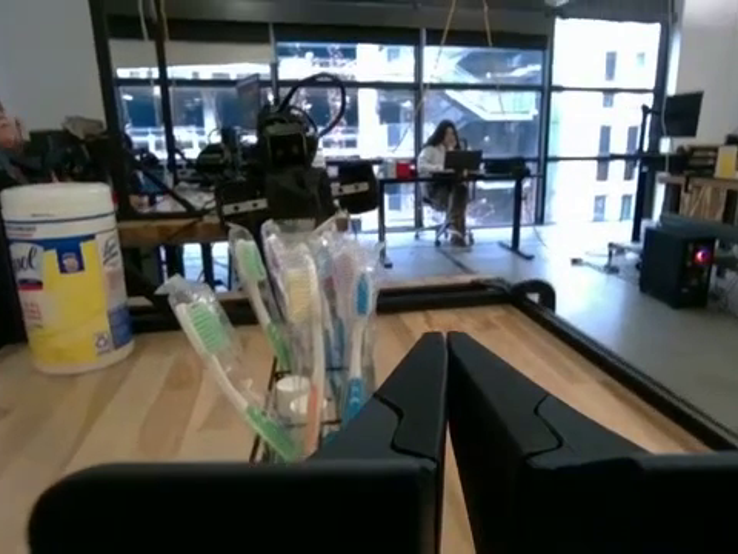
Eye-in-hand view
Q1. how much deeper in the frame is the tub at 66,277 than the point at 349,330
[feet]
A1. Something like 0.9ft.

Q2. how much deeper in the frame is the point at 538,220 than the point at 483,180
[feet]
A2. Something like 2.4ft.

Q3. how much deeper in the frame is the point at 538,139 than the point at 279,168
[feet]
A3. Something like 13.9ft.

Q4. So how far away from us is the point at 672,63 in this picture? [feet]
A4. The camera is 14.9ft from the point at 672,63.

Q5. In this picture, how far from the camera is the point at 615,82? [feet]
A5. I'd estimate 15.5ft.

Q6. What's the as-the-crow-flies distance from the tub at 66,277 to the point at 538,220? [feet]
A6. It comes to 16.0ft.

